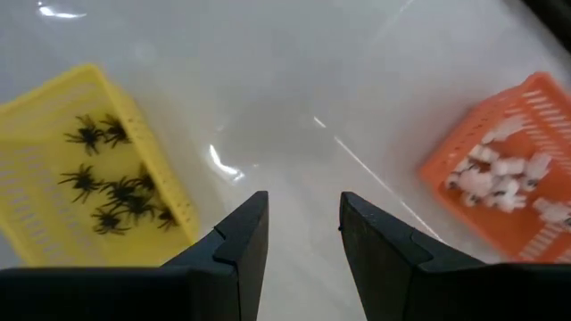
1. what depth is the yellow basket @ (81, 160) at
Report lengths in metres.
~0.243 metres
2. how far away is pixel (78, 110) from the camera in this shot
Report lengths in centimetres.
~22.9 centimetres
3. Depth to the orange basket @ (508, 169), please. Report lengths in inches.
~9.6 inches
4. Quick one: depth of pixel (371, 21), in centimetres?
~24.2 centimetres
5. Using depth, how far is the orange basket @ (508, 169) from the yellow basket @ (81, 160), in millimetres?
~362 millimetres
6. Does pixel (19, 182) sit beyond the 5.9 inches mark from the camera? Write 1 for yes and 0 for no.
1
